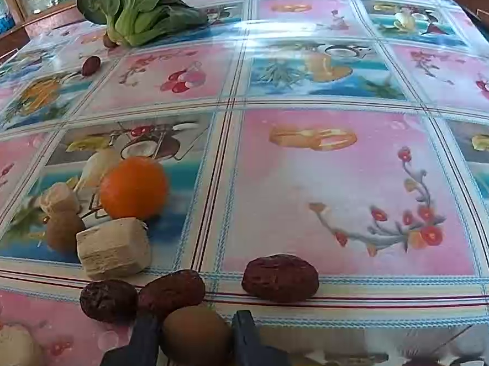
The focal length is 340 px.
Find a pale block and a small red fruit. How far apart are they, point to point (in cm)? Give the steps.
Pale block: pixel (114, 247), depth ≈ 14.1 cm
Small red fruit: pixel (89, 65), depth ≈ 33.7 cm
Offset across the image ≈ 21.2 cm
Depth offset = 33.7 - 14.1 = 19.6 cm
Distance = sqrt(offset across the image^2 + depth offset^2) = sqrt(21.2^2 + 19.6^2) = 28.9 cm
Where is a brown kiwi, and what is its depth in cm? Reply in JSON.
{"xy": [197, 335], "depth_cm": 11.1}
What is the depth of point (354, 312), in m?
0.12
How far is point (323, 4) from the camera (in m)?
0.35
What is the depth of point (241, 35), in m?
0.33
